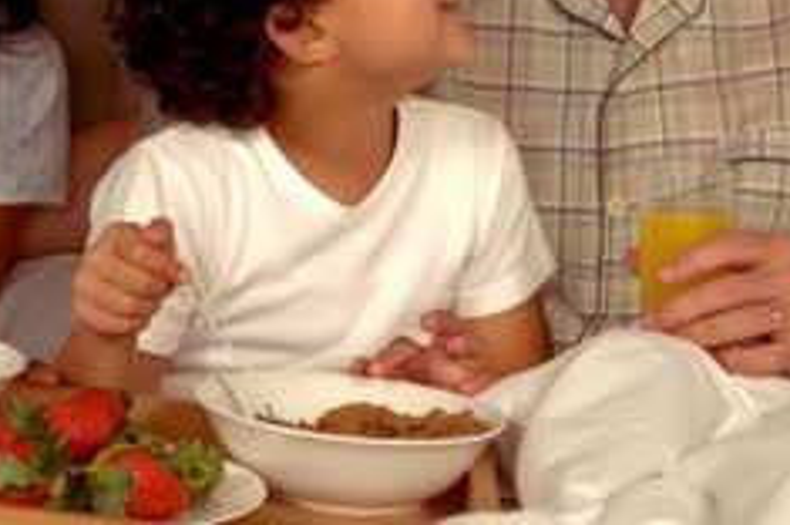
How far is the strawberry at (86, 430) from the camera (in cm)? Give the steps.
Edges: (59, 447), (120, 394)
True size ≈ 5.3 cm
Apparent size = √((120 - 59)² + (447 - 394)²) = 81 px
Focal length ≈ 2320 px
Depth = focal length × true size / apparent size = 2320 × 5.3 / 81 = 151.8 cm
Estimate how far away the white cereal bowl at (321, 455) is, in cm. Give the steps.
Edges: (192, 399), (499, 434)
True size ≈ 20.4 cm
Apparent size = √((499 - 192)² + (434 - 399)²) = 309 px
Depth = focal length × true size / apparent size = 2320 × 20.4 / 309 = 153.2 cm
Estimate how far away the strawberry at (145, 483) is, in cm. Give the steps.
Edges: (91, 486), (186, 486)
True size ≈ 6.0 cm
Apparent size = 186 - 91 = 95 px
Depth = focal length × true size / apparent size = 2320 × 6.0 / 95 = 146.5 cm
